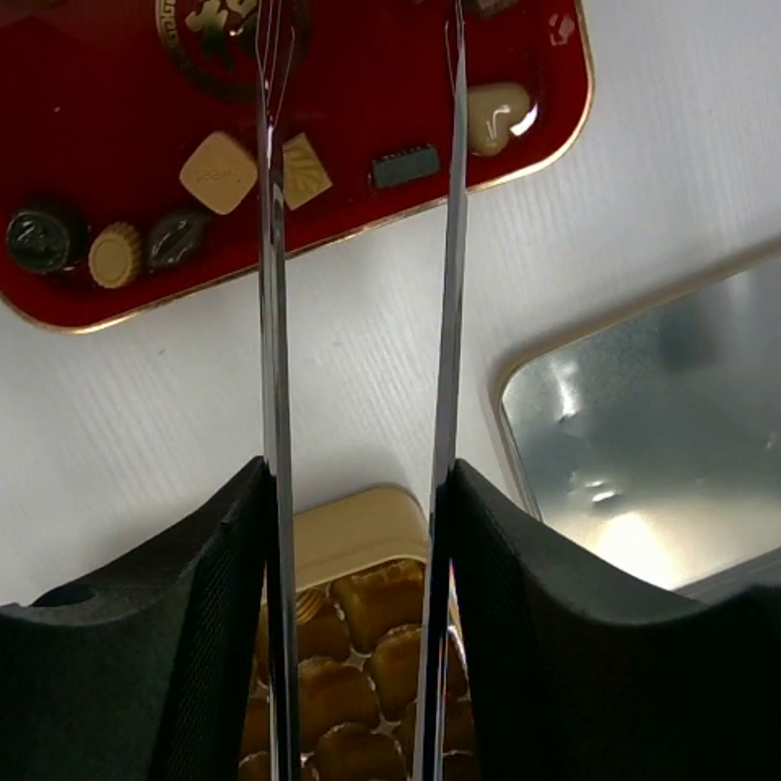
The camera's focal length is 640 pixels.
direct distance the red tray @ x=65, y=101–the cream heart @ x=498, y=106 (inches) = 6.4
width of the cream heart @ x=498, y=106 (inches) = 0.8
the red tray @ x=65, y=101 depth estimate (inches) = 9.3
